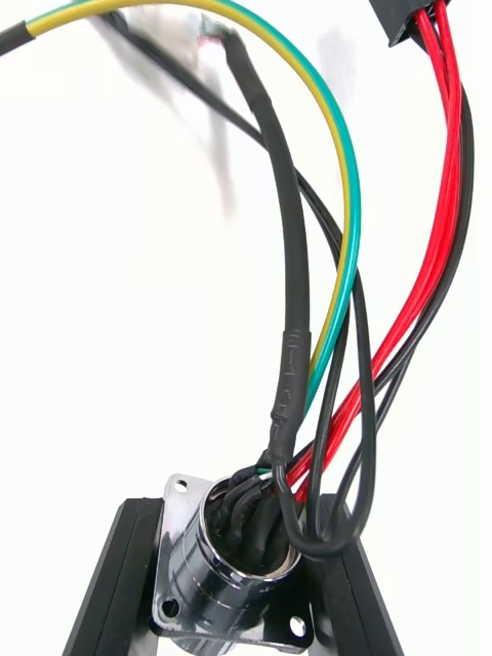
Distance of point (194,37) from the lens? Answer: 0.131 m
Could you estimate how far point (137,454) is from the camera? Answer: 0.188 m
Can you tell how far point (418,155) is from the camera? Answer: 0.150 m
